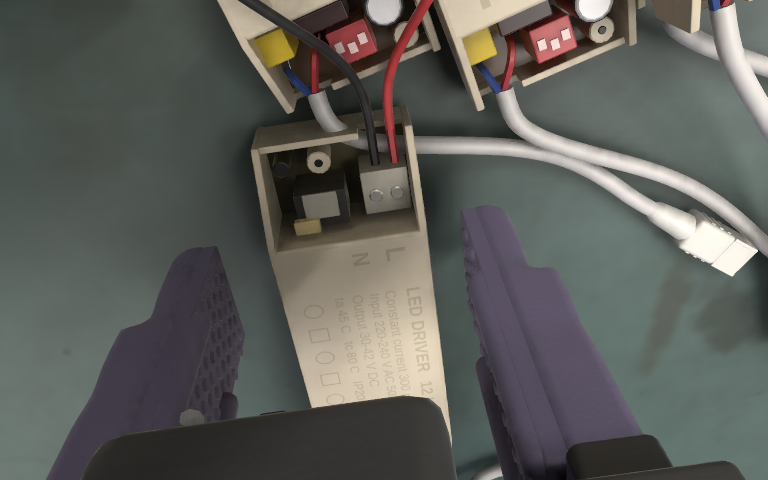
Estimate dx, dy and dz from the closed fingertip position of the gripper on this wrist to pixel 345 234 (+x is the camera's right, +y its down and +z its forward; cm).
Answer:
(0.0, -1.0, -0.8)

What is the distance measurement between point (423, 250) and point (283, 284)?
0.034 m

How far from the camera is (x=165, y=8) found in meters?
0.144

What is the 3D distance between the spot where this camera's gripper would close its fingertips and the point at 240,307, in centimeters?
4.5

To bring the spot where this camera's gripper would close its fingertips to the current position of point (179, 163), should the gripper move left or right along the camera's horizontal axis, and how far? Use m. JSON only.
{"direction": "left", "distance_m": 0.044}

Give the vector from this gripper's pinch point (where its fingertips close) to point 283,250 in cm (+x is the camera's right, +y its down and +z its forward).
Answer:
(-1.4, -0.6, -1.1)

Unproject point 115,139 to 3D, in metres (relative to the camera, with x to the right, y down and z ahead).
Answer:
(-0.067, -0.025, 0.159)

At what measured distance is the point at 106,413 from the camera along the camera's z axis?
10.5 centimetres

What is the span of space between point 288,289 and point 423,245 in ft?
0.111

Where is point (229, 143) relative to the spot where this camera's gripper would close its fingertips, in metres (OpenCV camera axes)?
(-0.030, -0.033, 0.003)

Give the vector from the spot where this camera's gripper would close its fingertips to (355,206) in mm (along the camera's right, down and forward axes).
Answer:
(2, -17, 3)

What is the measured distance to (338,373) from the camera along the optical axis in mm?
167

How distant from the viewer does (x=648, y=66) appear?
0.512 ft

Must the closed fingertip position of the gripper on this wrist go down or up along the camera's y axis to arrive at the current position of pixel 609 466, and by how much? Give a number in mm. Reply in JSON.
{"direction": "down", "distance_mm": 20}

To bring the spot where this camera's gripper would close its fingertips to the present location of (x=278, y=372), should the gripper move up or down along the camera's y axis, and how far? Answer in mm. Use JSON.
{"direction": "down", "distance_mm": 33}

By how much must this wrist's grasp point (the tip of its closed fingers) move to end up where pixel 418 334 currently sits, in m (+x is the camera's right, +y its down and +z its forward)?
(0.018, 0.015, 0.004)

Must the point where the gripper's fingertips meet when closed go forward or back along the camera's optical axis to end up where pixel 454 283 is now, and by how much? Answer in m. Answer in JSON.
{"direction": "forward", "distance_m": 0.028}

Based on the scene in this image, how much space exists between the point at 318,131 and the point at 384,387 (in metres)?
0.070

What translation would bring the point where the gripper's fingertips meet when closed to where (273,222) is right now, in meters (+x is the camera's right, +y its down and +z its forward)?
(-0.017, -0.013, -0.009)

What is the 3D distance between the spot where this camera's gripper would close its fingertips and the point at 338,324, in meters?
0.013
